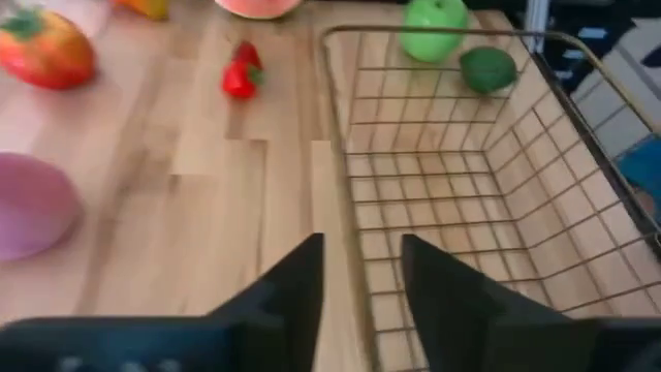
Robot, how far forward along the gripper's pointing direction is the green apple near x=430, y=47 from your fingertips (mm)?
341 millimetres
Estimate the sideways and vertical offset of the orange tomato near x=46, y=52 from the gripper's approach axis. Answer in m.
Left by 0.29 metres; up by 0.07 metres
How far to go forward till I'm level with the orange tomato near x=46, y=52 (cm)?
25 centimetres
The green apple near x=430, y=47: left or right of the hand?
Right
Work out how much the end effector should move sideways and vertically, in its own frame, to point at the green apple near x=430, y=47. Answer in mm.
Right by 106 millimetres; up by 79 millimetres
